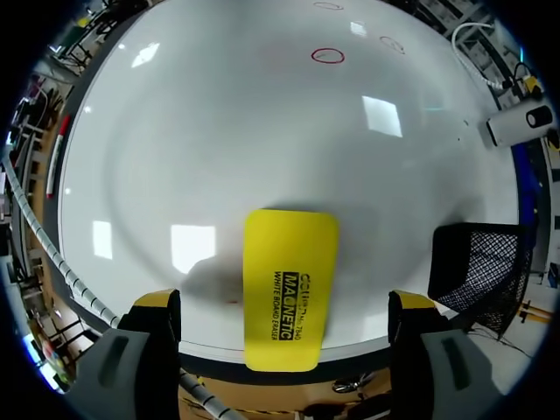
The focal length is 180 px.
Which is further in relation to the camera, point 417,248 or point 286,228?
point 417,248

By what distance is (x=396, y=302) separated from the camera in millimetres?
74

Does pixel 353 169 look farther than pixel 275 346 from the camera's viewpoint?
Yes

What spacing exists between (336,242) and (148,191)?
0.454ft

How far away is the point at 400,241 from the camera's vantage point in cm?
12.5

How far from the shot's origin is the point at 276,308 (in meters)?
0.093

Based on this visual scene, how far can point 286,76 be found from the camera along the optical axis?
120mm

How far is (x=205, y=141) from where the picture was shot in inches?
4.58

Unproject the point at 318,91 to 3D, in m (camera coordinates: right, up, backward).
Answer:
(0.026, 0.098, -0.122)

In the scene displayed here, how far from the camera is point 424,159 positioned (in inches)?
5.02

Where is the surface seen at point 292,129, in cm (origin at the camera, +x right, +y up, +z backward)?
(0.6, 5.9, -12.0)

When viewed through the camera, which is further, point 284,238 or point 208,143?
point 208,143

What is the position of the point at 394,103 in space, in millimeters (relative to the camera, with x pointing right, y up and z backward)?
(101, 102, -126)

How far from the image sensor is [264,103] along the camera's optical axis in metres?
0.119

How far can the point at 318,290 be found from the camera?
94 mm

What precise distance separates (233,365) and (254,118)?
205 mm

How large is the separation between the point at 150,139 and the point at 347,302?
0.670 ft

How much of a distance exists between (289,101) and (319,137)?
37 millimetres

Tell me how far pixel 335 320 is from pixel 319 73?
20.3 cm

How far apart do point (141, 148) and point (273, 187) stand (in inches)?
4.68

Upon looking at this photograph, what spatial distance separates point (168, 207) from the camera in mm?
115
